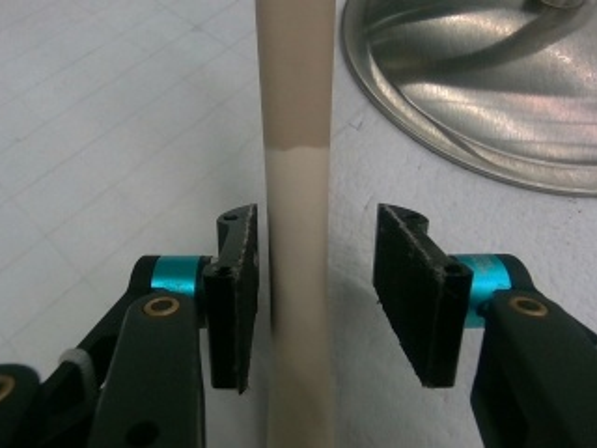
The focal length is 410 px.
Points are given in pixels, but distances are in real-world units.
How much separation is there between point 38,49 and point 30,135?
46 mm

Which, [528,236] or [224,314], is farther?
[528,236]

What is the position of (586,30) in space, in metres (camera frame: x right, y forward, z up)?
(0.102, 0.149, 0.069)

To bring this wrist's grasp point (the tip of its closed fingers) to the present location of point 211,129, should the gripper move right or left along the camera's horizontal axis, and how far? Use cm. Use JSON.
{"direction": "left", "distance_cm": 3.2}

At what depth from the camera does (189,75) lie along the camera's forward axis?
0.492ft

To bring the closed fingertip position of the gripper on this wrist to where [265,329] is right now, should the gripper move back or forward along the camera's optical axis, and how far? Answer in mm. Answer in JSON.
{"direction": "back", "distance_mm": 19}

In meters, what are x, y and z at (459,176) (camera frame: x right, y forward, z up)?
(0.051, 0.133, 0.015)

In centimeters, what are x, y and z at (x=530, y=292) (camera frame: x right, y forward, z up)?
(4.2, 7.5, -1.2)

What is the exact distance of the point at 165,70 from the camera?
5.95 inches

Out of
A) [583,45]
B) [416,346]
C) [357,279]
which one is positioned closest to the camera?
[416,346]

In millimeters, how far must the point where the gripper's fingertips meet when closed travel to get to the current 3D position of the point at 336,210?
18

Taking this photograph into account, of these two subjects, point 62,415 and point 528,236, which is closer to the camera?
point 62,415

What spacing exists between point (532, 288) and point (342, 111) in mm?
90

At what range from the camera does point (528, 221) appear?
12.6 centimetres

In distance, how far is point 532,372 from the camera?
0.178 feet

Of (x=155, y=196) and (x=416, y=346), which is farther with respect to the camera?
(x=155, y=196)

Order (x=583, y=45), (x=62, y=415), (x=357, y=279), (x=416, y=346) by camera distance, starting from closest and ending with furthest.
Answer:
(x=62, y=415)
(x=416, y=346)
(x=357, y=279)
(x=583, y=45)

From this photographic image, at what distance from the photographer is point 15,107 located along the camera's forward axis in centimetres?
14.0

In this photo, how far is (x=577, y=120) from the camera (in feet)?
0.45

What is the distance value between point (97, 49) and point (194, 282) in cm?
13.0

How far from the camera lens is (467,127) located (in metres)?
0.14

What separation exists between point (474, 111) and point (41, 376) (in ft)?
0.49

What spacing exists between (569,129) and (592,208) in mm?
26

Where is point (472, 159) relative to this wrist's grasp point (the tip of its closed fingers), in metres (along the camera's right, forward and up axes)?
(0.053, 0.020, 0.027)

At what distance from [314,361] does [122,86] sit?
0.12 meters

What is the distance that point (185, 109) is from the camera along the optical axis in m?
0.14

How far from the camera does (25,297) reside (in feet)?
0.35
